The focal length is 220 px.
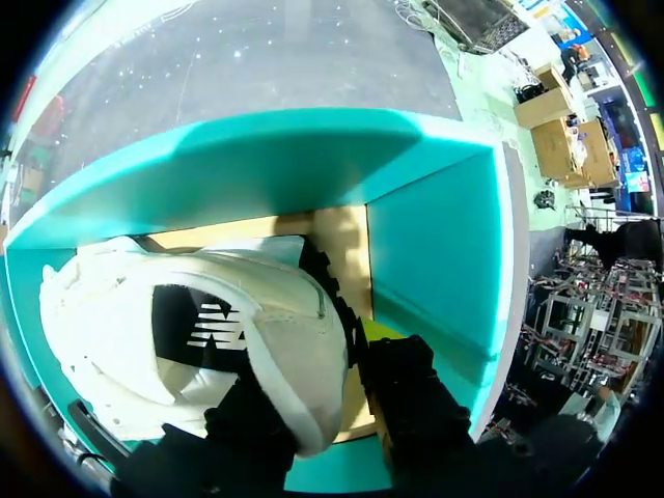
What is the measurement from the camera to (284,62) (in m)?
0.166

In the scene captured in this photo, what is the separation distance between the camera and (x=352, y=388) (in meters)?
0.189

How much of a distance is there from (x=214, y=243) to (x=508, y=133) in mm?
406

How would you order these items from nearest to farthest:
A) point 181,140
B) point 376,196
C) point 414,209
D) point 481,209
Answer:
point 181,140, point 481,209, point 414,209, point 376,196

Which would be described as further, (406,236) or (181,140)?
(406,236)

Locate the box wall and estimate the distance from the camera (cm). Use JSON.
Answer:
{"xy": [436, 239], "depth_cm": 9.1}

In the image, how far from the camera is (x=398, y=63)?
0.189 metres

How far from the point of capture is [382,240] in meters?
0.154

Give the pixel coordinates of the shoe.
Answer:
(209,312)

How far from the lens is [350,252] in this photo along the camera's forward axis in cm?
18.1

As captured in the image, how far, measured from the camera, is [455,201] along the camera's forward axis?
0.243ft

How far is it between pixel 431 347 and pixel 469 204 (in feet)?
0.252

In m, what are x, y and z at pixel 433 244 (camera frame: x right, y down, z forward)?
(0.044, 0.003, 0.093)

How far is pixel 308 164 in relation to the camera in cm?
6.5

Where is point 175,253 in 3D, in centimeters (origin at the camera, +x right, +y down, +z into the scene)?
(-13.9, 1.3, 15.4)

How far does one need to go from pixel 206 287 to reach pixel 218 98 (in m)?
0.186

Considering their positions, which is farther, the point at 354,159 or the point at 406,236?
the point at 406,236

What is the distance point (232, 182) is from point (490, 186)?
0.278ft

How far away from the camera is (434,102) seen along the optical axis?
0.655ft
